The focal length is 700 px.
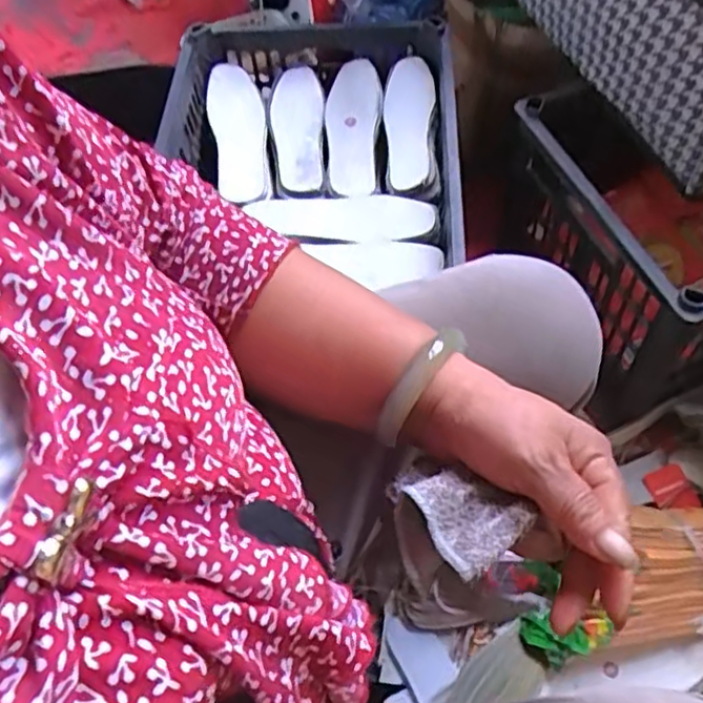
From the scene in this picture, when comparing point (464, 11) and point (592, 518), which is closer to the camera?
point (592, 518)

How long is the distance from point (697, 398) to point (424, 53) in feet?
1.866

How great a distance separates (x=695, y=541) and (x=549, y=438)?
484 mm

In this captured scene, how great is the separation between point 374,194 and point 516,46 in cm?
30.2

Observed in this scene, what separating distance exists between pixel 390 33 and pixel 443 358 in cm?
75.7

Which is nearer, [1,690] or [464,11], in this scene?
[1,690]

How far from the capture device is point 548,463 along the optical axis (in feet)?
1.068

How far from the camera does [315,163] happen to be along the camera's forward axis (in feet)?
2.900

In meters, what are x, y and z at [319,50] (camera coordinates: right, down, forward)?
(-0.047, -0.444, 1.035)

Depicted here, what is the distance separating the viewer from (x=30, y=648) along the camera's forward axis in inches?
7.33

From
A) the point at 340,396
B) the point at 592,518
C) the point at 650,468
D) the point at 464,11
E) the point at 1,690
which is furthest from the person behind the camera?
the point at 464,11

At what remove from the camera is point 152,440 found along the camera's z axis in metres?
0.248

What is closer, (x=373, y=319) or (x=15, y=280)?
(x=15, y=280)

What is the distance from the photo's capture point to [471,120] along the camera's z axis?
1.042 meters

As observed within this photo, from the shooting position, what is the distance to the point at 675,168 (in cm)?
73.9

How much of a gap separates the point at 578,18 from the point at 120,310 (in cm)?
72.7

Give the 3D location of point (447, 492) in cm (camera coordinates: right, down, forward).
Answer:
(4.7, 6.9, 34.8)

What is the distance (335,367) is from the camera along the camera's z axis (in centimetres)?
38.7

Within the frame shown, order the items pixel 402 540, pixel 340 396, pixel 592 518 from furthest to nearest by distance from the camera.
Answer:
pixel 340 396 → pixel 402 540 → pixel 592 518

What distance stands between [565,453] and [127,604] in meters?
0.208

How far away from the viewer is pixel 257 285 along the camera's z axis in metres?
0.390

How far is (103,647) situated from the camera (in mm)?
210

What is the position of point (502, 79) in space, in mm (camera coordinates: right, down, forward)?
(210, -378, 972)
